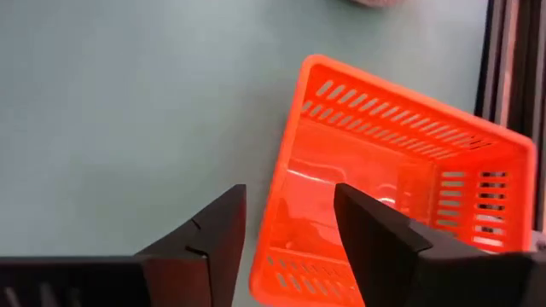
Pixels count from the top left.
Question: farther from camera: the spot at pixel [165, 242] or the loose orange basket @ [388, 192]?
A) the spot at pixel [165, 242] B) the loose orange basket @ [388, 192]
Answer: B) the loose orange basket @ [388, 192]

Question: At what distance from the camera does the spot at pixel [31, 95] appear?
A) 25.8 centimetres B) 15.3 centimetres
Answer: B) 15.3 centimetres

Question: Work out how far the loose orange basket @ [388, 192] is from the spot at pixel [406, 224].
A) 12.1 centimetres B) 22.9 centimetres
Answer: A) 12.1 centimetres

Question: Is the spot at pixel [143, 176] located more distant from the camera compared to the spot at pixel [406, 224]?
A) No B) Yes
Answer: B) Yes

